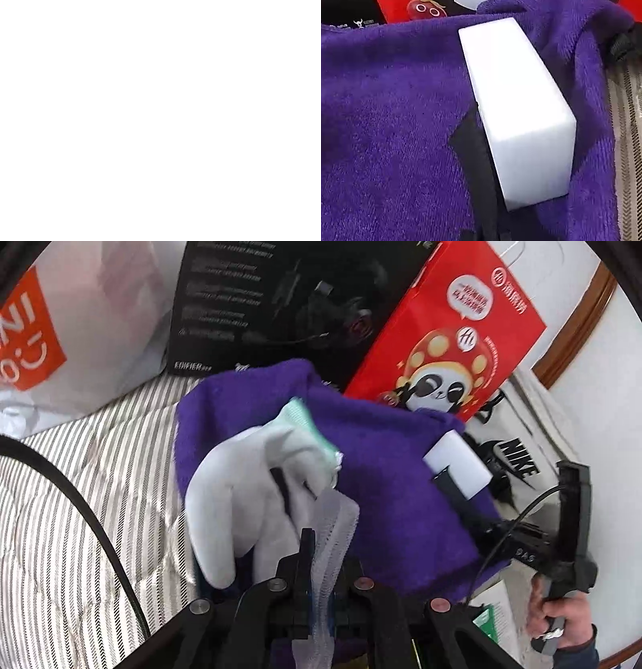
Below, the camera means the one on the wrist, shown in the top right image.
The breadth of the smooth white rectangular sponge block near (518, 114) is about 30 millimeters.
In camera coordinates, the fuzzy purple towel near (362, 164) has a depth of 169 millimeters.
